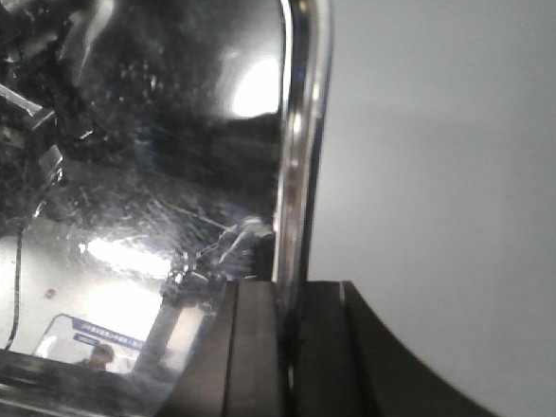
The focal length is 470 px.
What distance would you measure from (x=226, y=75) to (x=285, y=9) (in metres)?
0.032

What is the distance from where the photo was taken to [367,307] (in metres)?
0.104

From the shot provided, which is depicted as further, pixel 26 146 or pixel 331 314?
pixel 26 146

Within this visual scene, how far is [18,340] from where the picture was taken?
0.659 ft

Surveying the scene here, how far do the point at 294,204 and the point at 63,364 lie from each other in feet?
0.390

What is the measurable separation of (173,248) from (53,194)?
52mm

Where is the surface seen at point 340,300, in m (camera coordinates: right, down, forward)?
(0.014, 0.021, 0.107)

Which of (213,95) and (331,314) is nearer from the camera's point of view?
(331,314)

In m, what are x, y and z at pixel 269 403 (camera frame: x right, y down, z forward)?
(-0.001, 0.033, 0.080)

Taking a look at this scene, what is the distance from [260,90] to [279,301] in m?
0.087

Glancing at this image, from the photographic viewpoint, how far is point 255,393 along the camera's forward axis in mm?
82

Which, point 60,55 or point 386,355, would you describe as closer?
point 386,355

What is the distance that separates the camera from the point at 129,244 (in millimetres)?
189

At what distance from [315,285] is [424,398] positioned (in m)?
0.044

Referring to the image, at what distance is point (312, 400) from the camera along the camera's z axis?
0.083 meters

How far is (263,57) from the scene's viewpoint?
0.165 m

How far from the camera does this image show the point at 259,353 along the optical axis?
3.57 inches

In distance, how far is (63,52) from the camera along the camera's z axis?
177 millimetres

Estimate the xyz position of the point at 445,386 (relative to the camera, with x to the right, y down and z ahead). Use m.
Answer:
(0.027, 0.028, 0.076)

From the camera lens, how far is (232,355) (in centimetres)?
9.0

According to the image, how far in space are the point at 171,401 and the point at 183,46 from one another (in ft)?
0.438
